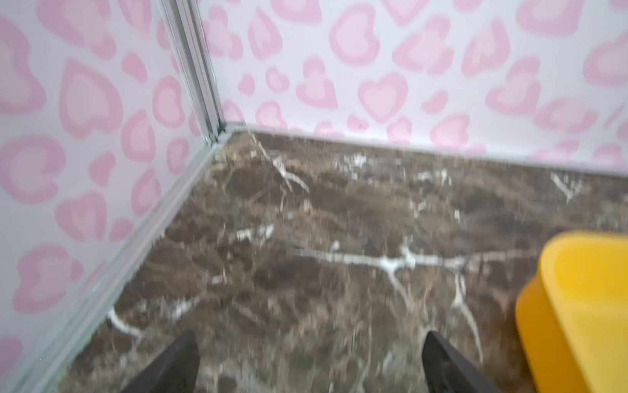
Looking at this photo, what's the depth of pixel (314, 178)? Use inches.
14.1 inches
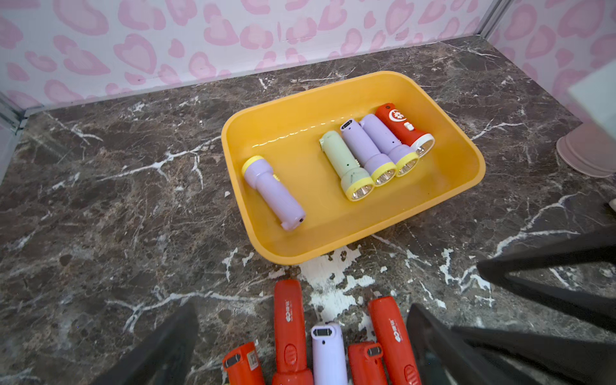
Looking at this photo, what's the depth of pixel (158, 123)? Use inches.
17.0 inches
